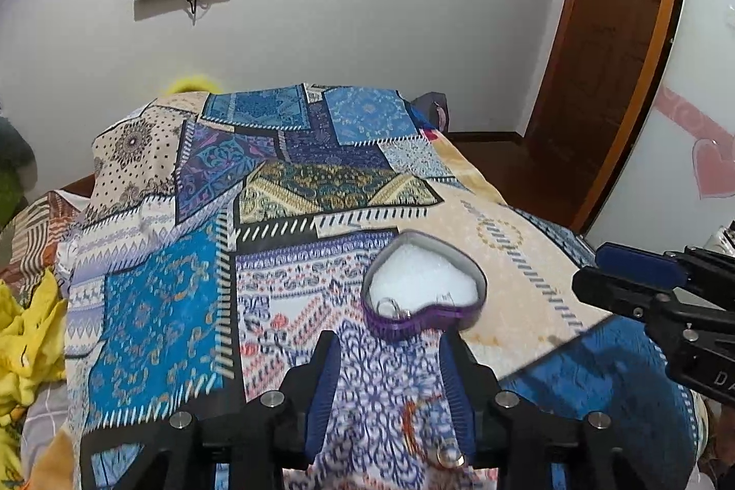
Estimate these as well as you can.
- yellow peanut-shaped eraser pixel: No yellow peanut-shaped eraser in view.
